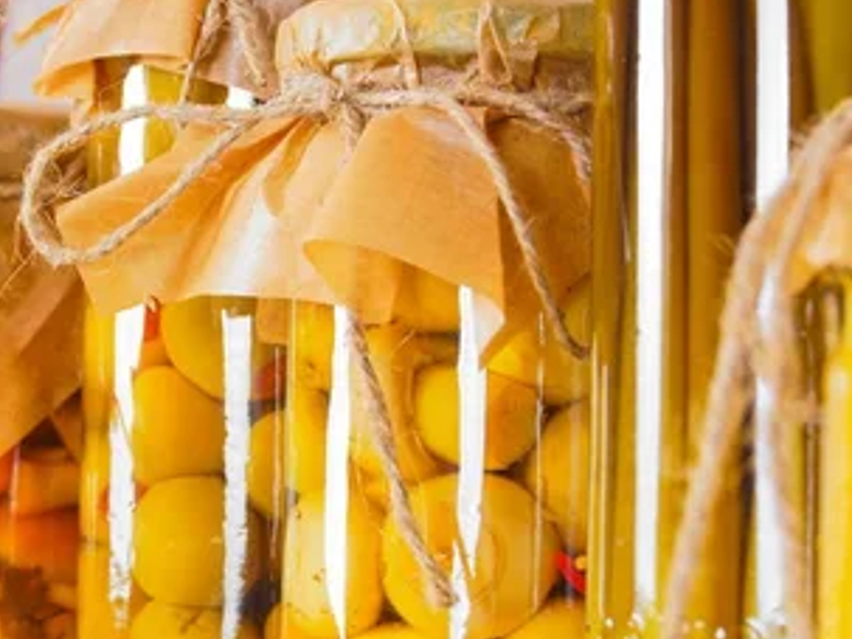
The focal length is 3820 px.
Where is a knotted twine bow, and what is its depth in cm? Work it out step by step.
Position in the image: (352, 122)
Opposite edges: (49, 144), (538, 257)
Span in the image = sqrt((538 - 49)**2 + (257 - 144)**2) = 502 px
True span ~ 7.7 cm
Distance from the camera = focal length * true span / span in the image = 3820 * 7.7 / 502 = 58.6 cm
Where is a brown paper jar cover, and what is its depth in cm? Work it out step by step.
Position in the image: (381, 175)
Opposite edges: (88, 282), (589, 74)
Span in the image = sqrt((589 - 88)**2 + (282 - 74)**2) = 542 px
True span ~ 8.3 cm
Distance from the camera = focal length * true span / span in the image = 3820 * 8.3 / 542 = 58.5 cm
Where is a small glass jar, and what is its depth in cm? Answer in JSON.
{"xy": [198, 347], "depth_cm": 64.9}
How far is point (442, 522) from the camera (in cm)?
58.4
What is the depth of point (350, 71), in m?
0.59
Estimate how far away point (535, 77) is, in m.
0.59
